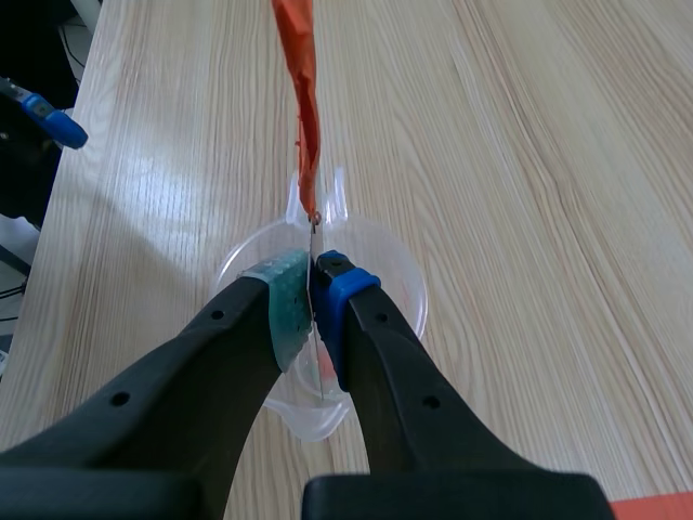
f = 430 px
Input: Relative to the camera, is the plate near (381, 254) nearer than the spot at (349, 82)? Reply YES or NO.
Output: YES
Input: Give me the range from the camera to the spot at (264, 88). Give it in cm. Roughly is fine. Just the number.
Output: 40
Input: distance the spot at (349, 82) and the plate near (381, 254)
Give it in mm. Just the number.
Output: 191
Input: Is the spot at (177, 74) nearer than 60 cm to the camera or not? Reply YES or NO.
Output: YES
